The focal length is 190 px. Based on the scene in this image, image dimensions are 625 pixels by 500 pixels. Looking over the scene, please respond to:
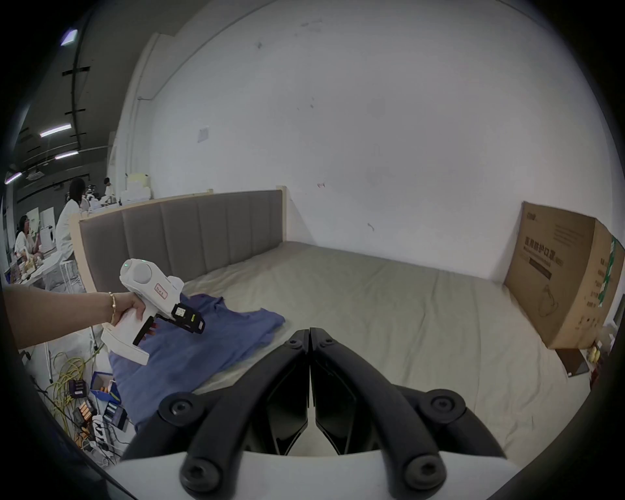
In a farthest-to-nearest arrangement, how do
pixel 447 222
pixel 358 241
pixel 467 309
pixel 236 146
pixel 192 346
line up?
pixel 236 146 → pixel 358 241 → pixel 447 222 → pixel 467 309 → pixel 192 346

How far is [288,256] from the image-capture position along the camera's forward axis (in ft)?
3.35

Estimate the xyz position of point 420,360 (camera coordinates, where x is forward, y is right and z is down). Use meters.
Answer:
(0.356, 0.266, 0.274)

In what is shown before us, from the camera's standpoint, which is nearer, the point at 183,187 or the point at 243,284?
the point at 243,284

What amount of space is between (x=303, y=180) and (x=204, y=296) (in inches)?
36.00

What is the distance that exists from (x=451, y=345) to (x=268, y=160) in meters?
1.46

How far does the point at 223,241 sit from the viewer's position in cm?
82.9

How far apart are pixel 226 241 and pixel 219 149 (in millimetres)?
1186

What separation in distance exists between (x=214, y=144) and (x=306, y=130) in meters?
1.05

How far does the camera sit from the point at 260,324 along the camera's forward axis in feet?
1.54

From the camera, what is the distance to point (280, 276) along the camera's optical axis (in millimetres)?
784

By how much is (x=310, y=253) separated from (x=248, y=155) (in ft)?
3.15

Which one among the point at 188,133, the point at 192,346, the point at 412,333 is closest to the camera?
the point at 192,346

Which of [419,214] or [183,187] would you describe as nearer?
[419,214]

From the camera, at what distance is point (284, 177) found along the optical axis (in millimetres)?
1216

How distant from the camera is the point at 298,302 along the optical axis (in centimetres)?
60.9

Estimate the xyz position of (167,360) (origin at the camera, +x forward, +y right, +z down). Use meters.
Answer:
(0.304, -0.352, 0.266)

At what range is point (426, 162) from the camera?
79.0 centimetres

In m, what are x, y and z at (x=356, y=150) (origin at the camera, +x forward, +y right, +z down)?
(0.949, 0.254, -0.575)

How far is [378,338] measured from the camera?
1.459 ft

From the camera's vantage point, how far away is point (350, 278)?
0.78 m

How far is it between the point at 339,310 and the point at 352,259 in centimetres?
47.2
